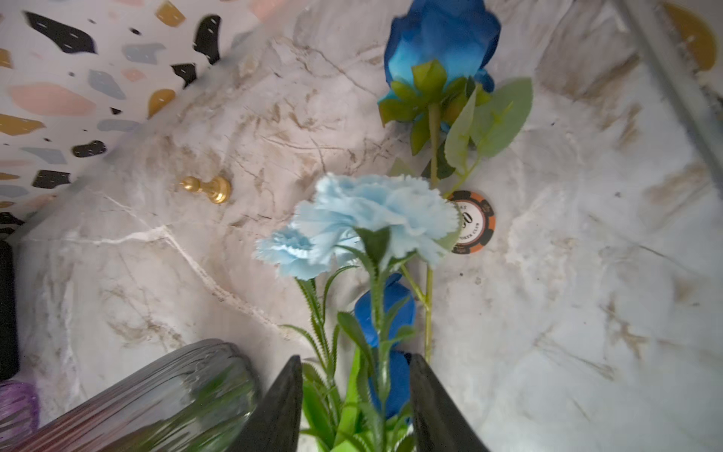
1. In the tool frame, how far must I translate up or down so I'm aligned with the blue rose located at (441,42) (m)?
up: 0.11 meters
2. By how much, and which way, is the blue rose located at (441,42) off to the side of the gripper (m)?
right: 0.04 meters
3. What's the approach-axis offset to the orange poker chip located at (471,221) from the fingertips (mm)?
89 millimeters
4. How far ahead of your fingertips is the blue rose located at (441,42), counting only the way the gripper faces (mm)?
91 millimeters
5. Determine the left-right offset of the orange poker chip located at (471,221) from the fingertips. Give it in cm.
right: 8 centimeters
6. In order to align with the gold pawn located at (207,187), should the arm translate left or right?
left
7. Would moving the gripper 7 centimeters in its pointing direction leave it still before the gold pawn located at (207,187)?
yes
